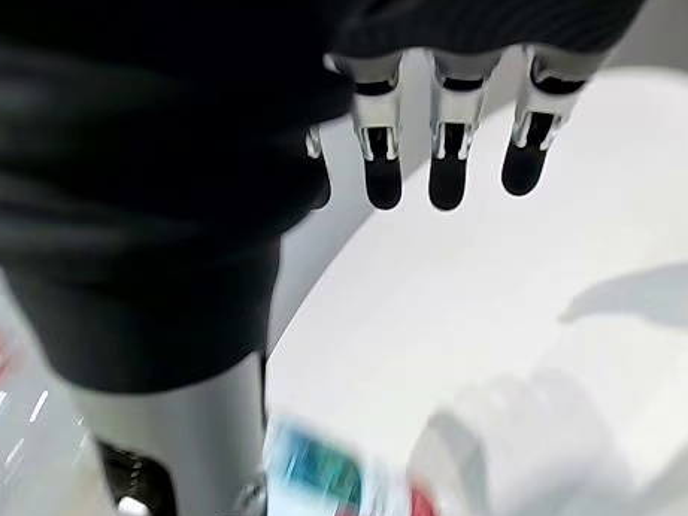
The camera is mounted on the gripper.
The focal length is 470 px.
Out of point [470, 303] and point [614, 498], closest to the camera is point [614, 498].
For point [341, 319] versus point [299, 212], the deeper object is point [341, 319].
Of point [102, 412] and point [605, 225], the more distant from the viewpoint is point [605, 225].
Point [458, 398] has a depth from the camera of 31.0cm.
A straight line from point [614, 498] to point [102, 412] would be 22.0cm long.
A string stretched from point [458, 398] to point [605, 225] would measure 14.8cm.
